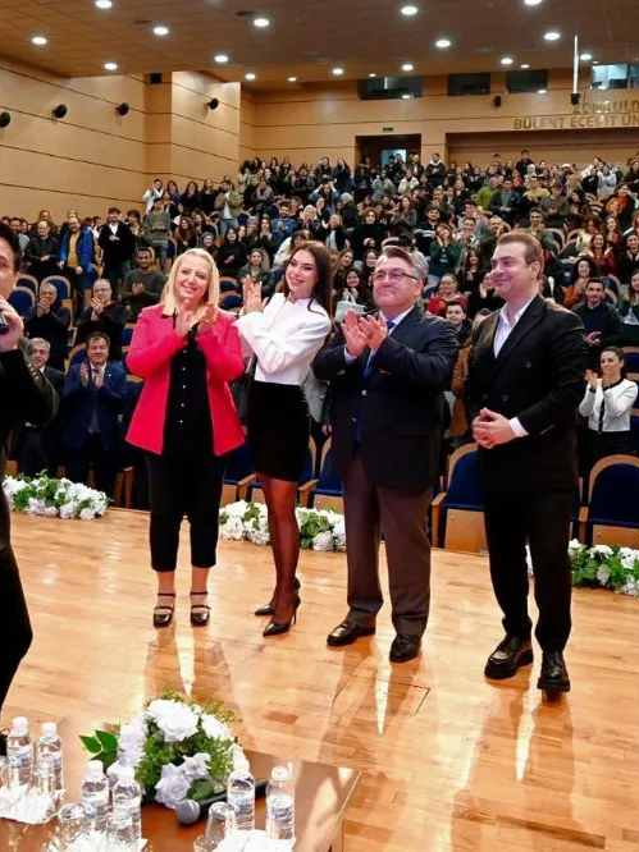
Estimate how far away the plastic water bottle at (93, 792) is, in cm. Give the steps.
Edges: (95, 759), (95, 832)
True size ~ 12.7 cm
Apparent size = 832 - 759 = 73 px
Focal length ~ 1000 px
Distance from the camera = focal length * true size / apparent size = 1000 * 12.7 / 73 = 174.0 cm
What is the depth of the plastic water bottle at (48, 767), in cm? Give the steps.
Edges: (53, 722), (57, 802)
True size ~ 15.4 cm
Apparent size = sqrt((57 - 53)**2 + (802 - 722)**2) = 80 px
Distance from the camera = focal length * true size / apparent size = 1000 * 15.4 / 80 = 192.5 cm
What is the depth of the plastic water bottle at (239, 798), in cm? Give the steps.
Edges: (242, 755), (242, 831)
True size ~ 13.3 cm
Apparent size = 831 - 755 = 76 px
Distance from the camera = focal length * true size / apparent size = 1000 * 13.3 / 76 = 175.0 cm
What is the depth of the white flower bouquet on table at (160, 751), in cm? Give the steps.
Edges: (82, 744), (239, 744)
True size ~ 31.1 cm
Apparent size = 239 - 82 = 157 px
Distance from the camera = focal length * true size / apparent size = 1000 * 31.1 / 157 = 198.1 cm
